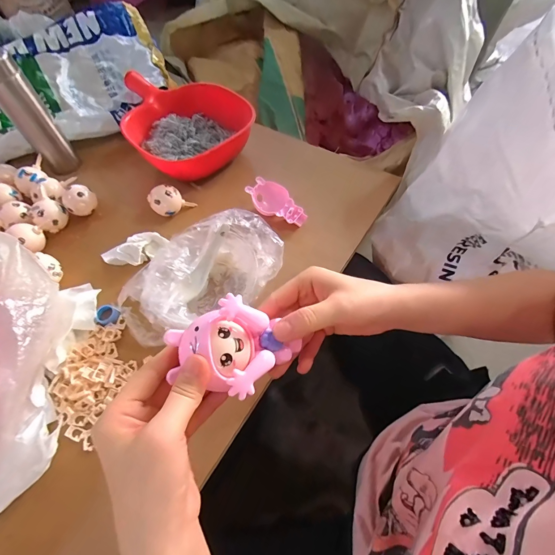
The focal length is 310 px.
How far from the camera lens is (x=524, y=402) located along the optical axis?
0.619ft

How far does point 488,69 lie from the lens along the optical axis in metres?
1.504

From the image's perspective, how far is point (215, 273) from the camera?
44.8 cm

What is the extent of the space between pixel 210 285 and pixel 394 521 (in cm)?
33.1

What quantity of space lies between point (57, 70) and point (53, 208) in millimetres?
461

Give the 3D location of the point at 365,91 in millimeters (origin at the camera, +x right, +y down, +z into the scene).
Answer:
(191, -401, 662)

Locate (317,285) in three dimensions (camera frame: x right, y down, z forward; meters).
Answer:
(0.035, 0.007, 0.265)

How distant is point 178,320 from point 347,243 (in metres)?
0.280

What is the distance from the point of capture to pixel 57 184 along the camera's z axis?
1.667 ft

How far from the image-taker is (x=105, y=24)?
738mm

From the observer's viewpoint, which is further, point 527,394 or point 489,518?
point 527,394

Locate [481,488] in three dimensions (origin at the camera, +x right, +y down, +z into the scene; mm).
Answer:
(121, 125, 182)

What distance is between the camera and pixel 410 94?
562mm

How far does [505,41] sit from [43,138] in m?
2.291

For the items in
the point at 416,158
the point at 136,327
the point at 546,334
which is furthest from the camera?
the point at 416,158

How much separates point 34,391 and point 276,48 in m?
0.787

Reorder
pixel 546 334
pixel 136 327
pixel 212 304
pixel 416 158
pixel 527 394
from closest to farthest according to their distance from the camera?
pixel 527 394, pixel 546 334, pixel 136 327, pixel 212 304, pixel 416 158

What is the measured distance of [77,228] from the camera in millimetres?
505

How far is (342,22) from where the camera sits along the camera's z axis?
71.6cm

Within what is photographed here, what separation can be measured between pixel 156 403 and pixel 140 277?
0.219 metres

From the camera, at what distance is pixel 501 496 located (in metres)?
0.171

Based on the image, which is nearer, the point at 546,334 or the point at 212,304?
the point at 546,334

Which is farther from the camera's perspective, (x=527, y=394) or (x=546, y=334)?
(x=546, y=334)
